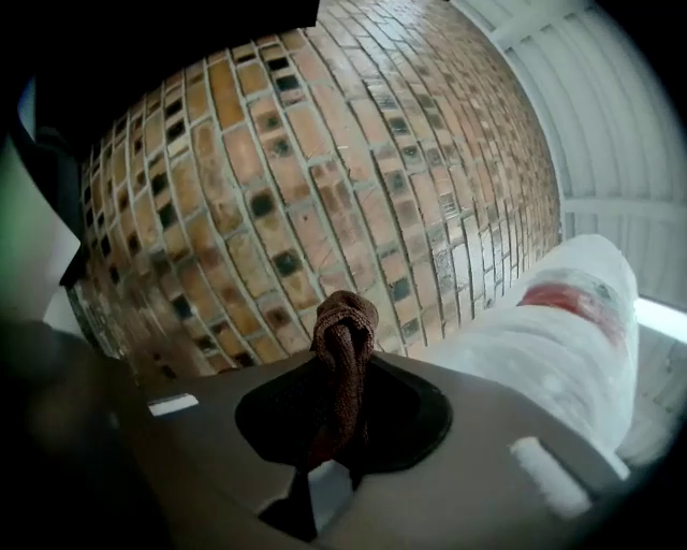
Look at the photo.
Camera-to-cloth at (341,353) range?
0.079 metres
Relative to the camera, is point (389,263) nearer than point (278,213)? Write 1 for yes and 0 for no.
0
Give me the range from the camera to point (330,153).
0.245 metres
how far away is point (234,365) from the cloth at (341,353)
0.350 metres
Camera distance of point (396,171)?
0.276 metres
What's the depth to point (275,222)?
0.250 metres
